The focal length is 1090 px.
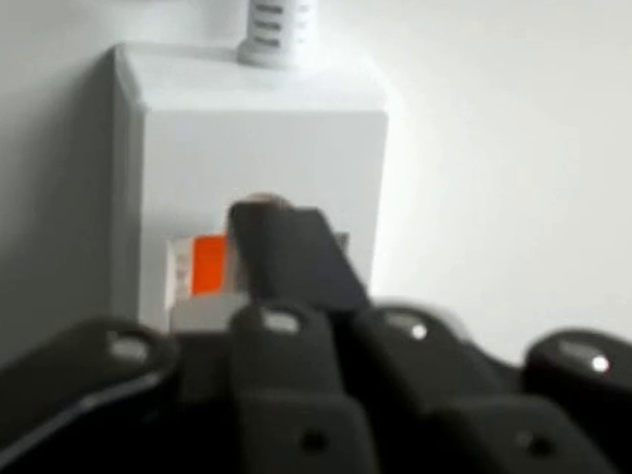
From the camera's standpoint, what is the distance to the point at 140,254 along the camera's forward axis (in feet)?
0.677

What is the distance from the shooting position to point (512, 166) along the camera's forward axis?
10.16 inches

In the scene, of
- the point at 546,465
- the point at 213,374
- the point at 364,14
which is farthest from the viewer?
the point at 364,14

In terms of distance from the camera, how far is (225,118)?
20.0 cm

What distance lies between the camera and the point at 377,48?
0.238 meters

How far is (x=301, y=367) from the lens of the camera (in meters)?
0.122

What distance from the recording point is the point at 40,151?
23.0 cm

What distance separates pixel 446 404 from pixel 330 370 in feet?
0.048

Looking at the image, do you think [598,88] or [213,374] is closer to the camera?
[213,374]

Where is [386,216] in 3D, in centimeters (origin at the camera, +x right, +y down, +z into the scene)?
(1.5, -0.5, 25.6)

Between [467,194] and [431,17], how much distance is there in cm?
4.3

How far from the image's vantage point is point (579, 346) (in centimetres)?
13.0

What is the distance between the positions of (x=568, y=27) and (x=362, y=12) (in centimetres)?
4.5

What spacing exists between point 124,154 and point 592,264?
0.394ft

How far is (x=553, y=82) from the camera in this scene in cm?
25.2

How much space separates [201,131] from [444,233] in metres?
0.081

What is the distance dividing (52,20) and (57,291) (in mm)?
63

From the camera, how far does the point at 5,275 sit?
0.788ft

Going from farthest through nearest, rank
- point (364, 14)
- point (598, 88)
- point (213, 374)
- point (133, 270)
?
point (598, 88), point (364, 14), point (133, 270), point (213, 374)

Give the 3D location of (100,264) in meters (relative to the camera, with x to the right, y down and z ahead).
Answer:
(-0.048, 0.007, 0.245)

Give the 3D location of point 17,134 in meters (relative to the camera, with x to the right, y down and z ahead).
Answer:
(-0.064, -0.022, 0.228)

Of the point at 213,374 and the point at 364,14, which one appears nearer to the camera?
the point at 213,374
